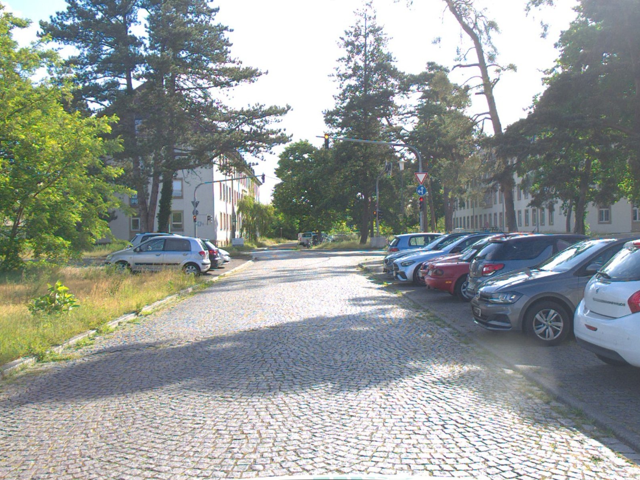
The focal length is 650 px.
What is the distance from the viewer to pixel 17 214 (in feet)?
74.1

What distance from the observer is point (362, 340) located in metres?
9.31

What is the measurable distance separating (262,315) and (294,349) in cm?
397

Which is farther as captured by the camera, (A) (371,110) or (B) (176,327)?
(A) (371,110)

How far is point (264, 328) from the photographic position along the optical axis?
34.9 ft

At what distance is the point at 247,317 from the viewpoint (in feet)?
39.7

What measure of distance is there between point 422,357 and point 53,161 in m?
17.9

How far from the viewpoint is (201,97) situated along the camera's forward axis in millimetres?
45165

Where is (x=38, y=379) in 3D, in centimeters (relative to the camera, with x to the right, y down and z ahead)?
(-320, 151, 740)

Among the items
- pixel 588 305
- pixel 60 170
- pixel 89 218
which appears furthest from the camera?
pixel 89 218

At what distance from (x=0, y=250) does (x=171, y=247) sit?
5.56m

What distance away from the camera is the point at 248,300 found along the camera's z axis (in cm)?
1506

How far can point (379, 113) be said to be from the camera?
62.7 meters

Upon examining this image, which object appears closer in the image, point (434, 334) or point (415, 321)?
point (434, 334)

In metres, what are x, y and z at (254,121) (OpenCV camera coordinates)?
(-4.77, -8.14, 46.77)

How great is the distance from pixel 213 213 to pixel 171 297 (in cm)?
5662

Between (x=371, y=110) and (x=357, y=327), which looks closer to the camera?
(x=357, y=327)

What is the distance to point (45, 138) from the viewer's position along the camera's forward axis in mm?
21257

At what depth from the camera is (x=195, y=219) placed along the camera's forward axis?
62.9 meters

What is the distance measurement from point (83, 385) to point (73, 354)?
6.89 ft

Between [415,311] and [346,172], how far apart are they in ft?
170

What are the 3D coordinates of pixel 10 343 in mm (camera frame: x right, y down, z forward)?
(-4160, 1322, 8765)

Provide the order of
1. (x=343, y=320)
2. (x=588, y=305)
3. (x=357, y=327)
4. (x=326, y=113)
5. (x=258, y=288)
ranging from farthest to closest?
(x=326, y=113) > (x=258, y=288) > (x=343, y=320) > (x=357, y=327) > (x=588, y=305)
